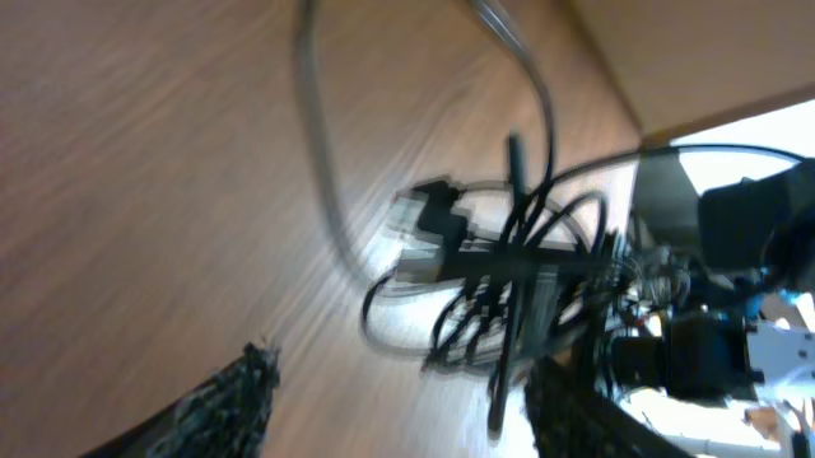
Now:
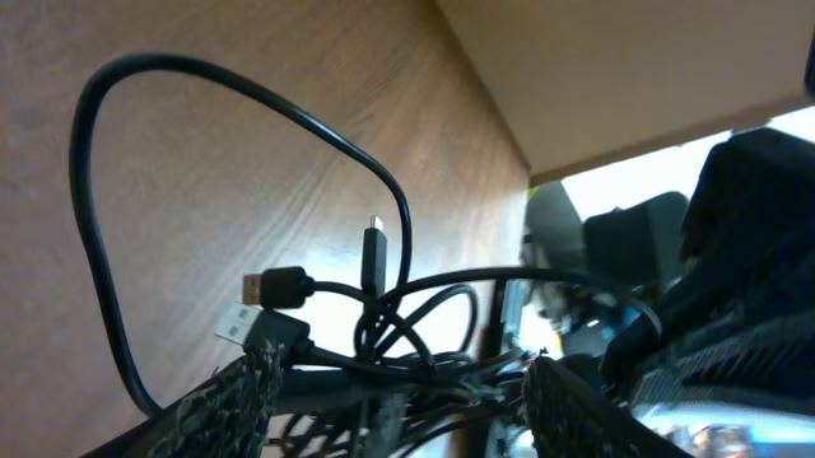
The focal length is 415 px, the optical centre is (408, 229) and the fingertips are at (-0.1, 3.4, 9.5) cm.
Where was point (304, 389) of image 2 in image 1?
[472, 262]
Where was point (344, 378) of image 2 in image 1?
[504, 254]
